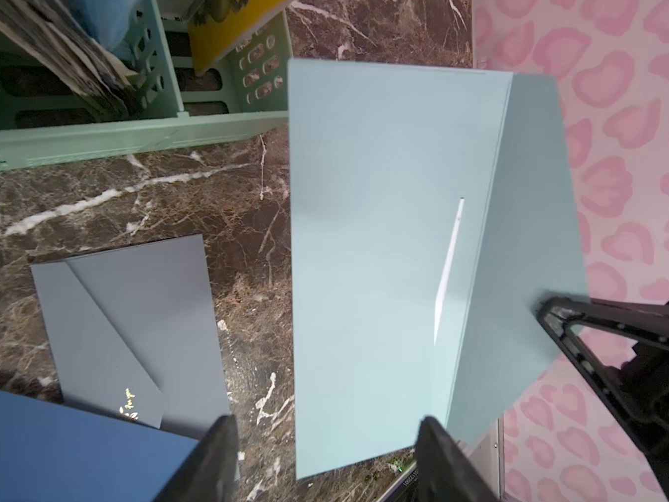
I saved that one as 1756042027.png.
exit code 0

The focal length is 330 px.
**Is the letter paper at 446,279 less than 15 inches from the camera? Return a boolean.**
true

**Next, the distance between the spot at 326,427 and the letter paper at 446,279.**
About 4.1 inches apart.

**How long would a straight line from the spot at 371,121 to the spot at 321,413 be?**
5.8 inches

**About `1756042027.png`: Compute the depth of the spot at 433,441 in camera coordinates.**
About 3.5 inches.

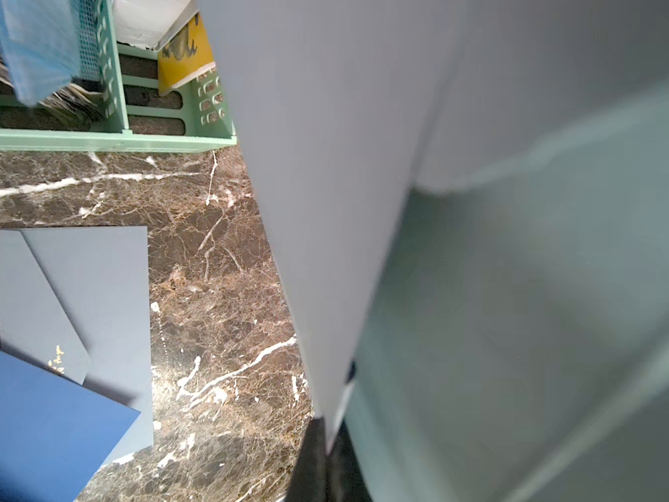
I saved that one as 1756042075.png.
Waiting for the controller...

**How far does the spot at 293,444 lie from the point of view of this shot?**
Somewhere near 19.5 inches.

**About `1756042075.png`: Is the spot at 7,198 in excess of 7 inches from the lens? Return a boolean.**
true

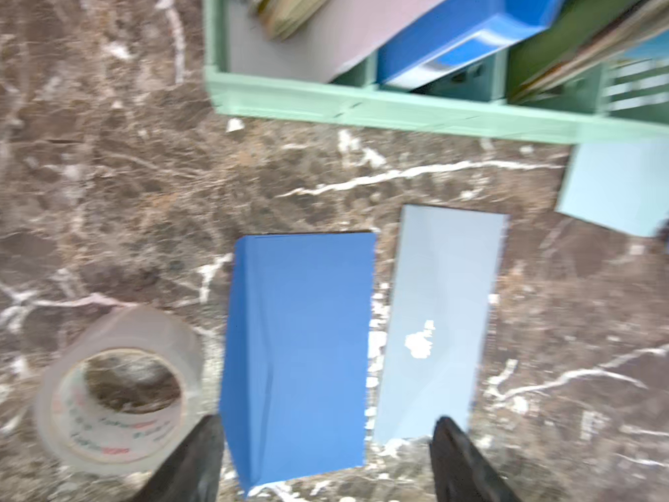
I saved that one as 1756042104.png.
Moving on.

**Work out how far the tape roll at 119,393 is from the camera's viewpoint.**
The depth is 10.2 inches.

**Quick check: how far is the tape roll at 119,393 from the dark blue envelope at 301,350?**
approx 5.7 inches

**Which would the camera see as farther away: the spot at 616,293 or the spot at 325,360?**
It would be the spot at 616,293.

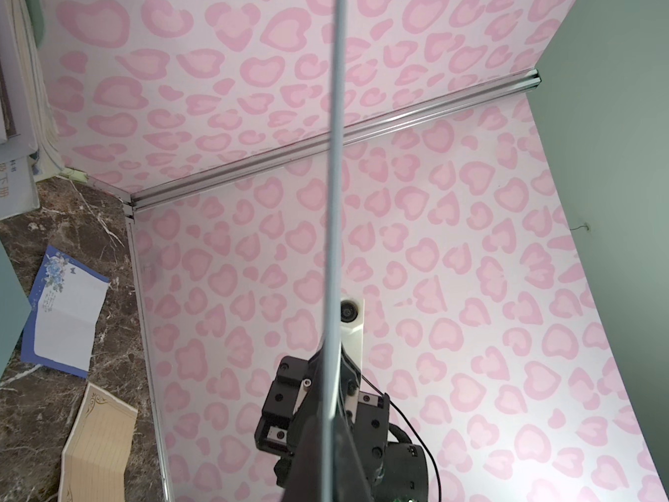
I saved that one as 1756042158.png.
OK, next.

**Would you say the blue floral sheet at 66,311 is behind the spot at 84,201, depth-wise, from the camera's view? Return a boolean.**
false

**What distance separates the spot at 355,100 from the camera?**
Roughly 26.5 inches from the viewpoint.

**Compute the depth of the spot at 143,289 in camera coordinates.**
Maybe 31.0 inches.

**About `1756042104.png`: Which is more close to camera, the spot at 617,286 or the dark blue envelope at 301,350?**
The dark blue envelope at 301,350 is the nearer one.

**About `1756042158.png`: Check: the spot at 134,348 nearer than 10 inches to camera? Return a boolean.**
false

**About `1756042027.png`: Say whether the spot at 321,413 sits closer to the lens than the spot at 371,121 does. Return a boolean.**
false

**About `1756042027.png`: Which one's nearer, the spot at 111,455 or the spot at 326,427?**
Closer: the spot at 326,427

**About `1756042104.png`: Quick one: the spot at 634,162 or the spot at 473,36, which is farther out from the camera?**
The spot at 634,162 is more distant.

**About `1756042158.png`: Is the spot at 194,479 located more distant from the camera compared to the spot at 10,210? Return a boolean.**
true

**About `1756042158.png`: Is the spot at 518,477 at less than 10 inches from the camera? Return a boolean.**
false

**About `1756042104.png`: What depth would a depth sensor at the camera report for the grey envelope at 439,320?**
Its depth is about 12.8 inches.

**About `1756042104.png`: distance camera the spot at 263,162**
About 9.9 inches from the camera.

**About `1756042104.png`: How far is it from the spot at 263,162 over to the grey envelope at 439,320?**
8.4 inches

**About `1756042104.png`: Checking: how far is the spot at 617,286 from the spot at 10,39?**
Roughly 22.6 inches in a straight line.

